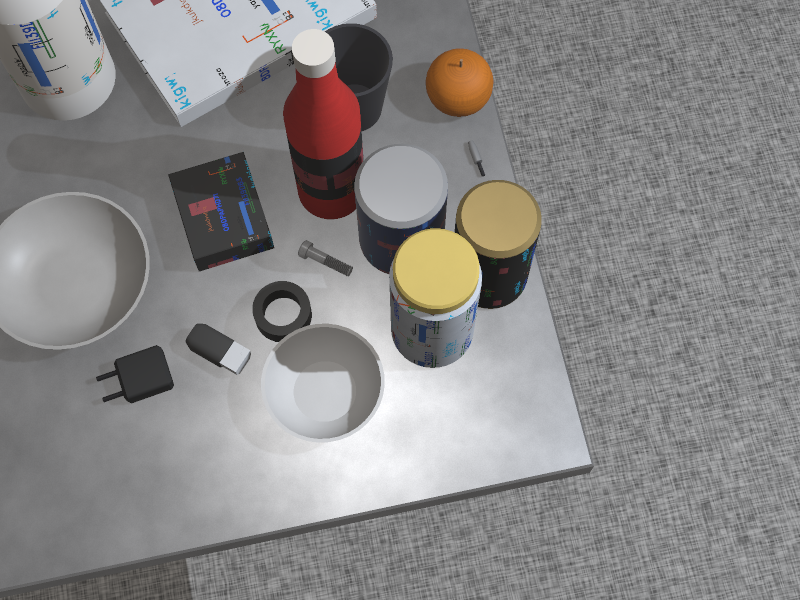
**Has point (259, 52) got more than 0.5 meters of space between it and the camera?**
yes

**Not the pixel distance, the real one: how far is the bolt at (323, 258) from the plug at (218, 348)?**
Close to 0.119 meters.

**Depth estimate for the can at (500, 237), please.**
The camera is 0.929 meters from the can at (500, 237).

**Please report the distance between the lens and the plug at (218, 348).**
Maybe 1.007 meters.

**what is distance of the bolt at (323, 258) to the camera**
It's 1.042 meters away.

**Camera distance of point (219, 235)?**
It's about 1.032 meters away.

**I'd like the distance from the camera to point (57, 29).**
Depth: 0.984 meters.

